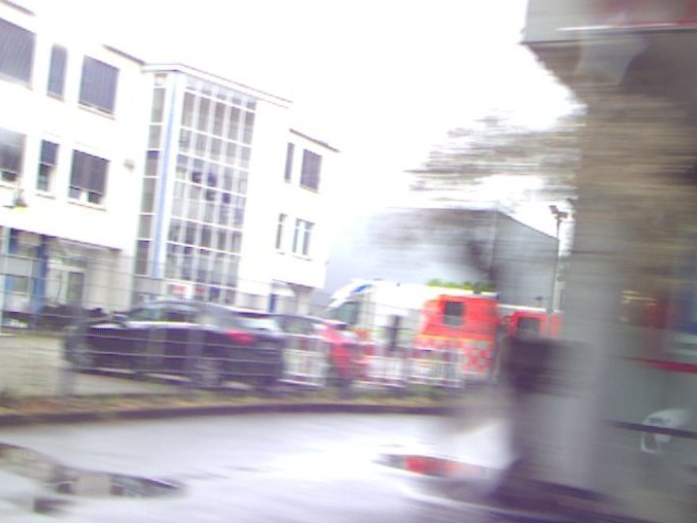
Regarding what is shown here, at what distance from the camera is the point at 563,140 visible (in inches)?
198

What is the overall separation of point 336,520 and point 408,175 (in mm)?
3671

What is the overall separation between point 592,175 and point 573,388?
3.51 feet

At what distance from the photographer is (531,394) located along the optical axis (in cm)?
527

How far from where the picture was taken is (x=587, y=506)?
574 centimetres

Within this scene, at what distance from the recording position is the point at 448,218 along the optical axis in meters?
4.85

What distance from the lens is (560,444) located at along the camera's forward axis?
19.9ft

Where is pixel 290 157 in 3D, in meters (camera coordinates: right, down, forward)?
(-2.73, -4.62, 47.78)

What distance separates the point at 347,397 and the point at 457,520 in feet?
44.8

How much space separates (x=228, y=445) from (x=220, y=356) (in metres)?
3.67

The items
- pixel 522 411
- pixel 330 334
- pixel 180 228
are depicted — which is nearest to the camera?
pixel 522 411

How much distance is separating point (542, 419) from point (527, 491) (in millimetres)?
404

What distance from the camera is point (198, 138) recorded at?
4195 cm

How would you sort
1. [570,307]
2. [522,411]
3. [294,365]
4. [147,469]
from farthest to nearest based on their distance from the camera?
[294,365]
[147,469]
[570,307]
[522,411]

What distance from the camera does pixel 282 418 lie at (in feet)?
50.2

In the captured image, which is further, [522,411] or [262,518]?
[262,518]

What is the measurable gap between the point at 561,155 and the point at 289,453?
6.87 meters

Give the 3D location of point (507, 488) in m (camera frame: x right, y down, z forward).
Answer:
(0.83, 1.14, 5.29)

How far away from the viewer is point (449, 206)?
4.98m

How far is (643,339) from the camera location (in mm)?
8666

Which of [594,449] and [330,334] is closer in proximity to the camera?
[594,449]

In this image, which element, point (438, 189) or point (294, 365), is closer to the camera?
point (438, 189)

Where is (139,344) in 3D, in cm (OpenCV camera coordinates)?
(-276, 104, 1317)
